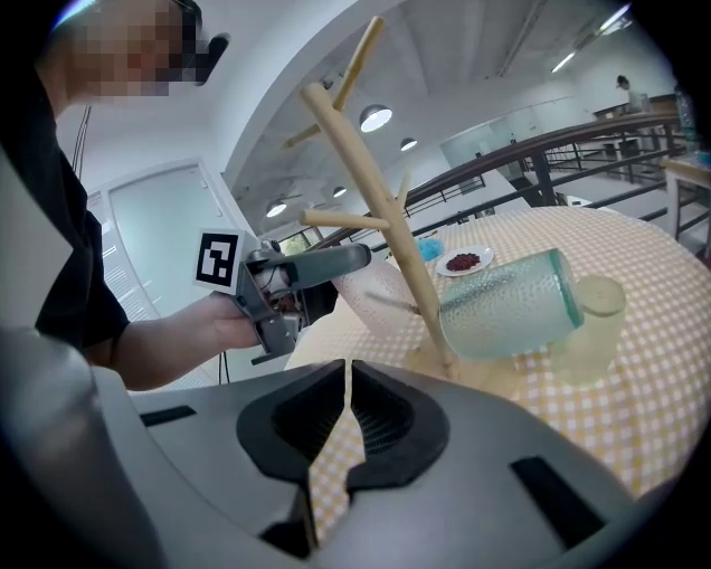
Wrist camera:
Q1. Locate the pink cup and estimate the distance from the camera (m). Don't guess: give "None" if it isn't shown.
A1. (371, 292), 0.18 m

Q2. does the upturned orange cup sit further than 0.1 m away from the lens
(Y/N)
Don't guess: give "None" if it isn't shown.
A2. None

